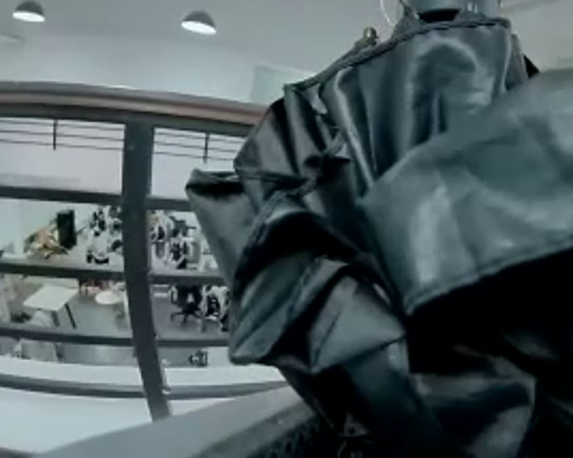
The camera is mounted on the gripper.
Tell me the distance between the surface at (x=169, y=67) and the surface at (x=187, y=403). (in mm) That's roughly 6513 millimeters.
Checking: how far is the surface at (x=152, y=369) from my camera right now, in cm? 93.7 centimeters.
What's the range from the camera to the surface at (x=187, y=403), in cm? I'd say 105.4 centimeters.
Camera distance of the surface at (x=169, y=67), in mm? Looks like 6187 millimeters.
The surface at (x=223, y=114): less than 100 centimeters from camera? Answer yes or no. Yes.
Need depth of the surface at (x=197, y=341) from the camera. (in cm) I'd estimate 95.9 centimeters.
